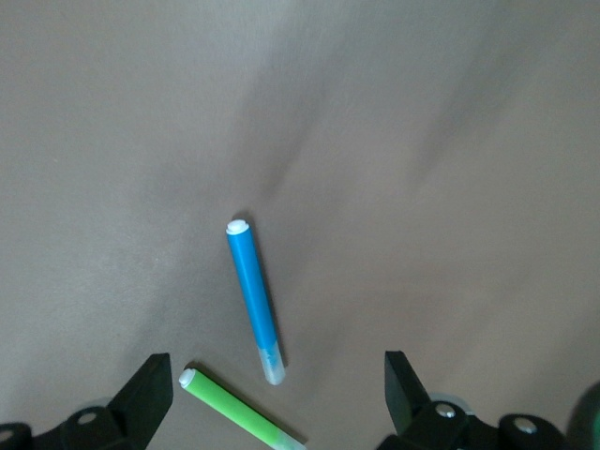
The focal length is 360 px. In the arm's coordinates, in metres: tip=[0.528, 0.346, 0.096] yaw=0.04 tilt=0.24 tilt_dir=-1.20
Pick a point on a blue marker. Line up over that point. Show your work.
Blue marker: at (240, 239)
Spot straight below the gripper: (274, 263)
Offset right in the image ~ -0.021 m
Offset up in the image ~ 0.025 m
Image right, in the arm's axes = (cos(yaw), sin(yaw)) = (cos(0.04), sin(0.04)) = (0.999, 0.040)
Image up, in the arm's axes = (-sin(yaw), cos(yaw)) = (-0.040, 0.999)
Move = offset right * image right + offset up * image up = -0.021 * (0.999, 0.040) + 0.025 * (-0.040, 0.999) = (-0.022, 0.024) m
Target = tip + move = (0.528, 0.346) + (-0.022, 0.024) = (0.506, 0.370) m
Distance to move = sqrt((-0.022)**2 + 0.024**2) = 0.033 m
Already lined up (within 0.02 m)? 0.033 >= 0.02, so no
